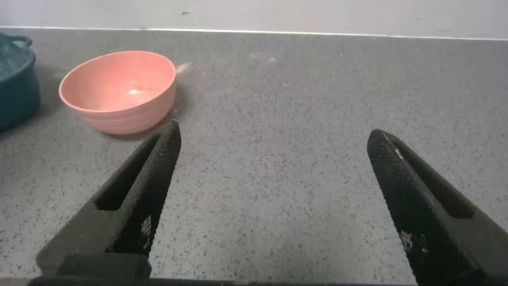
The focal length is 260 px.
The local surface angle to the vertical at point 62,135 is 90 degrees.
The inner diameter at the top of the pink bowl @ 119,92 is 14 centimetres.
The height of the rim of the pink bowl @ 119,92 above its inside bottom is 6 centimetres.
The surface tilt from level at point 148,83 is 55 degrees.
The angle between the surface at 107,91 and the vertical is 36 degrees.
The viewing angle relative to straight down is 44 degrees.
